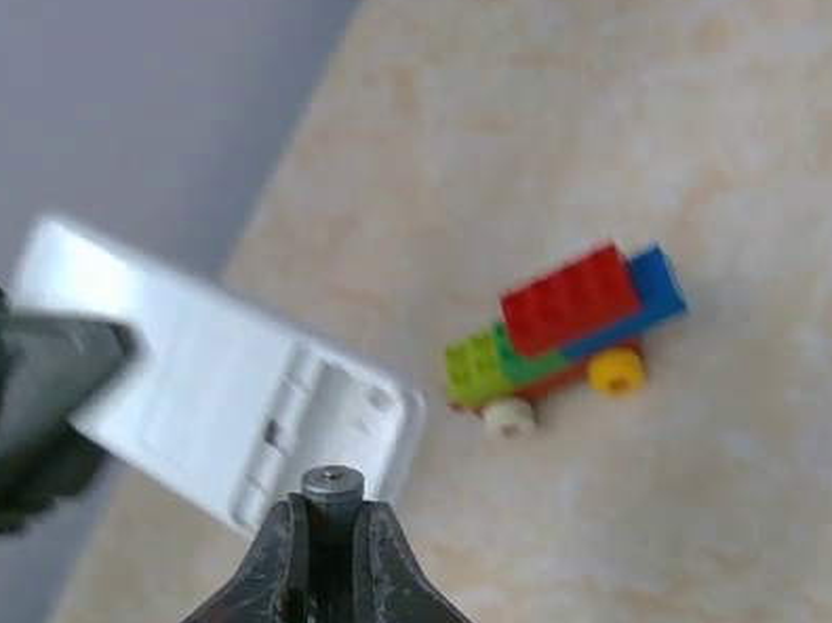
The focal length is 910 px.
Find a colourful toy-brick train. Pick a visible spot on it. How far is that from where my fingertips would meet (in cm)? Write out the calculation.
Where the fingertips would meet: at (338, 521), depth ≈ 14.9 cm
Colourful toy-brick train: at (563, 337), depth ≈ 45.3 cm
Forward = object depth − fingertip depth = 45.3 − 14.9 = 30.4 cm
Right of the fingertips ≈ 10.3 cm
Down from the fingertips ≈ -4.9 cm
Distance = √(forward² + right² + down²) = √(30.4² + 10.3² + (-4.9)²) = 32.5 cm
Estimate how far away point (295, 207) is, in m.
0.714
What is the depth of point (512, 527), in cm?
49.2
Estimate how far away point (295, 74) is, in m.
0.798
